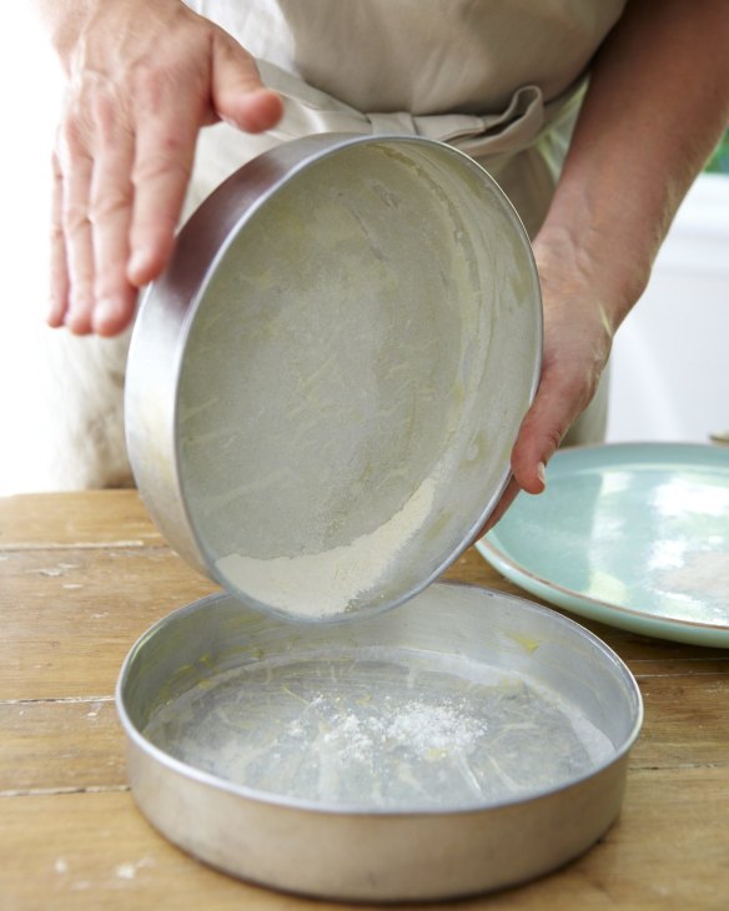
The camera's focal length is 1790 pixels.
* **the cake pan on table at 380,744 overall length:** 0.198 metres
* **the cake pan on table at 380,744 camera distance:** 0.708 metres
